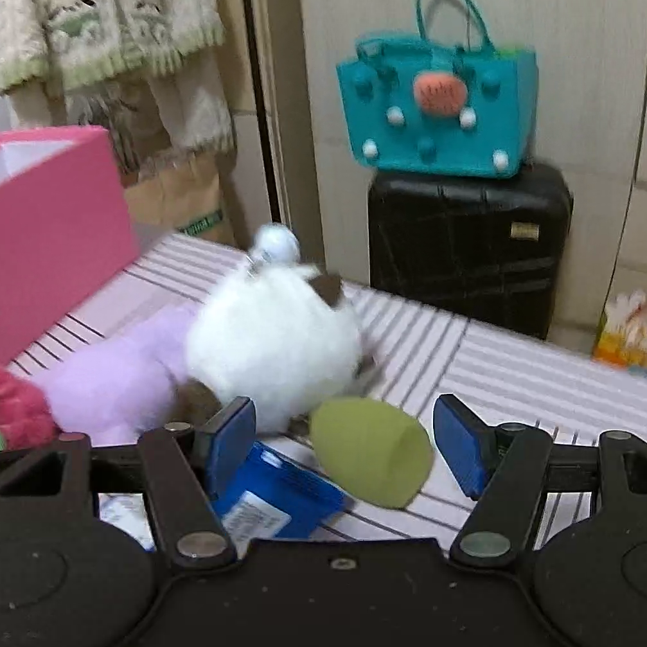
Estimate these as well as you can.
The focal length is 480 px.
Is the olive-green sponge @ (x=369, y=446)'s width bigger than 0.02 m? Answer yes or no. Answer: Yes
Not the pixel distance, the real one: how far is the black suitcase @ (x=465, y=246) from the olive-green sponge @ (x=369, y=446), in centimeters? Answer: I'd say 66.7 cm.
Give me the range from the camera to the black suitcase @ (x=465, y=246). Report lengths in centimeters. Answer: I'd estimate 79.6 cm.
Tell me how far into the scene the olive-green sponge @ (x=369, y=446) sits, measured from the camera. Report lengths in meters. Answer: I'd estimate 0.177 m.
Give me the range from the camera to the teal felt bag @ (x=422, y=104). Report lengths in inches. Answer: Approximately 27.5 in.
